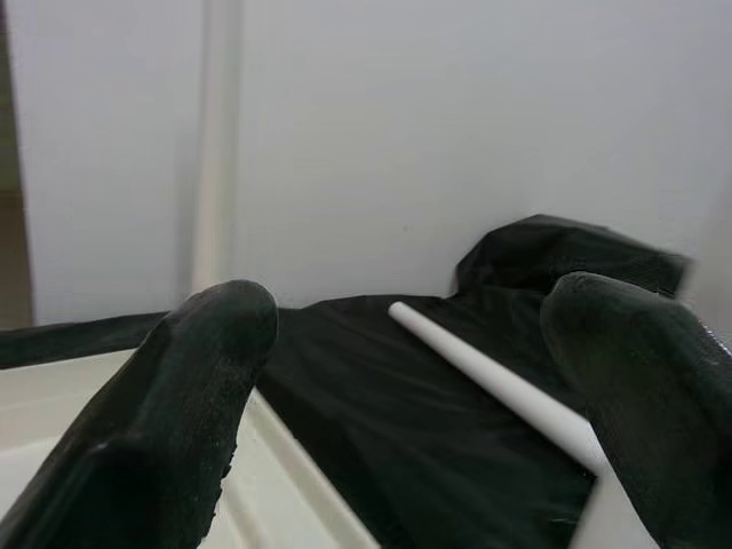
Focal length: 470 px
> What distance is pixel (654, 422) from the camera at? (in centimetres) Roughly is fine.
7 cm
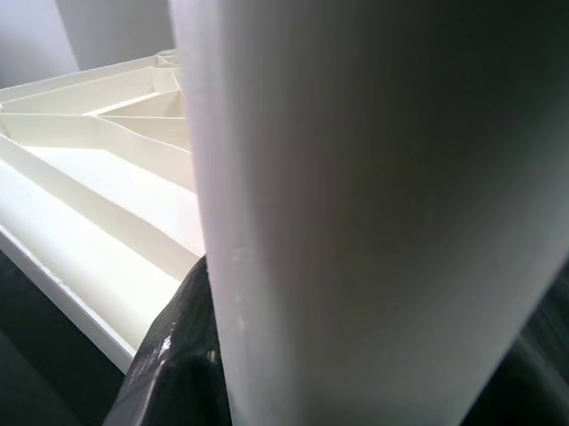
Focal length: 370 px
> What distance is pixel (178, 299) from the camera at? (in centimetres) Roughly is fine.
7 cm
